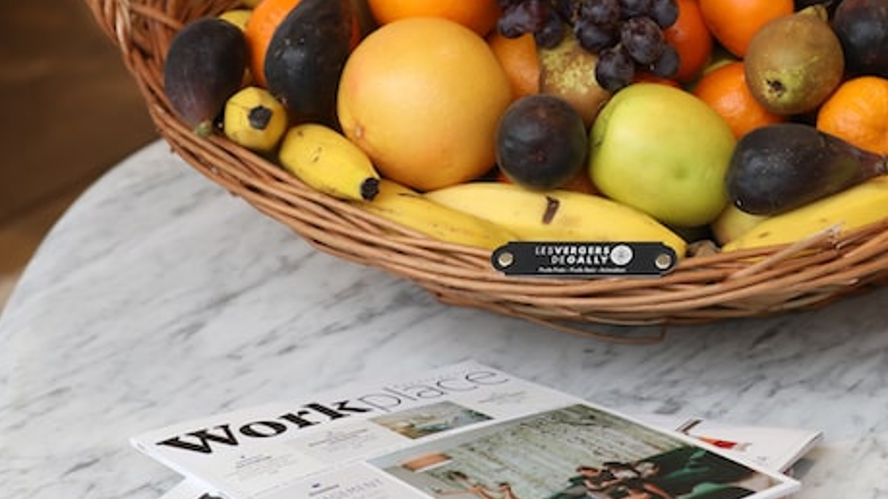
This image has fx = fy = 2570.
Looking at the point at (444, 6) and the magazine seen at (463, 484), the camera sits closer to the magazine seen at (463, 484).
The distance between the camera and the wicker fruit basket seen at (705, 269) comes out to one hundred thirty-four centimetres.
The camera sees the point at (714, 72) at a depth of one hundred forty-nine centimetres.
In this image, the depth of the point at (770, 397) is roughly one hundred forty-one centimetres.
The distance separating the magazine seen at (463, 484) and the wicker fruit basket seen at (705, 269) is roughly seventeen centimetres.
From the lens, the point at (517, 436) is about one hundred thirty-three centimetres away.
